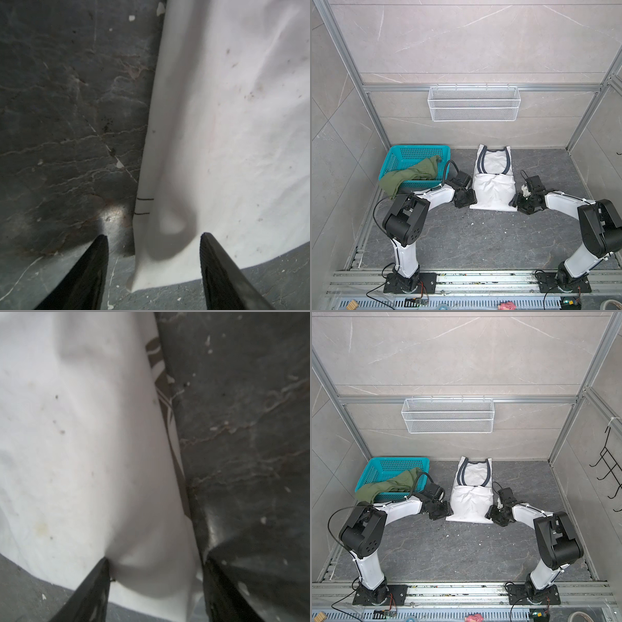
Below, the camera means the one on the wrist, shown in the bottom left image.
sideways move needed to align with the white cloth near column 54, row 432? left: 4.5 cm
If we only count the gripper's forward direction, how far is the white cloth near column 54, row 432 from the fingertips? 1.5 cm
